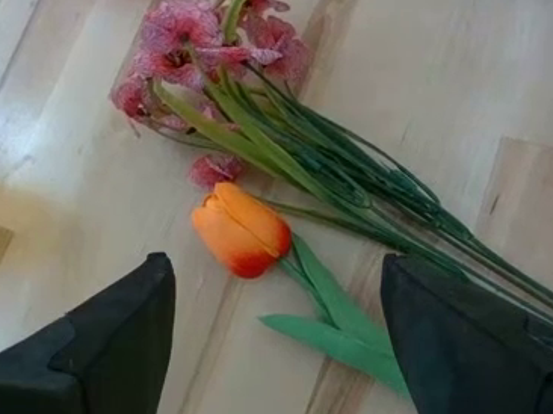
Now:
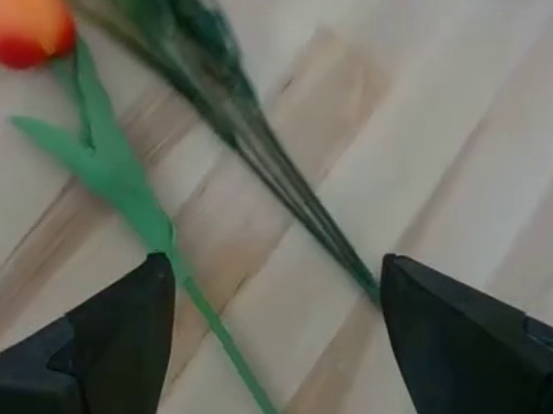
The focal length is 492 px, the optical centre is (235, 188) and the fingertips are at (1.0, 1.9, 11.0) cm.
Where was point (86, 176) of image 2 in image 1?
[338, 353]
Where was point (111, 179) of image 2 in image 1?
[360, 350]
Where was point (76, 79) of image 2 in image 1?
[301, 269]
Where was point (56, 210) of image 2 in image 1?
[322, 391]
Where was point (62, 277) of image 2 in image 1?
out of view
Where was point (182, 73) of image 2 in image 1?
[389, 231]
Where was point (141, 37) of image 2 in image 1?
[341, 213]
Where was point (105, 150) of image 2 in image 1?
[347, 325]
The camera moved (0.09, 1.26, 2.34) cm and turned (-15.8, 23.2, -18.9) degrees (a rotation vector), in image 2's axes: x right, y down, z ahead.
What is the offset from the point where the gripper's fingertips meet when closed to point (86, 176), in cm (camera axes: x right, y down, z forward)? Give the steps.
Same point in image 1: (338, 353)
Lens distortion: small, but the point shifts too little to triangulate reliably
Depth ~ 19.6 cm
Right of the camera = (x - centre x) * depth / focal length = (86 - 235) * 19.6 / 492 = -5.9 cm
Down from the camera = (y - centre y) * depth / focal length = (176 - 188) * 19.6 / 492 = -0.5 cm
From the fingertips = (right, down, depth) - fingertips = (-5.9, -0.5, 19.6) - (1.0, 1.9, 11.0) = (-6.9, -2.4, 8.6) cm
Between the fingers? no
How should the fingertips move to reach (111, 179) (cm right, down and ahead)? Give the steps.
Same point in image 1: (360, 350)
Lens distortion: small, but the point shifts too little to triangulate reliably
Depth ~ 19.7 cm
Right of the camera = (x - centre x) * depth / focal length = (111 - 235) * 19.7 / 492 = -5.0 cm
Down from the camera = (y - centre y) * depth / focal length = (179 - 188) * 19.7 / 492 = -0.4 cm
From the fingertips = (right, down, depth) - fingertips = (-5.0, -0.4, 19.7) - (1.0, 1.9, 11.0) = (-6.0, -2.3, 8.7) cm
Between the fingers? no
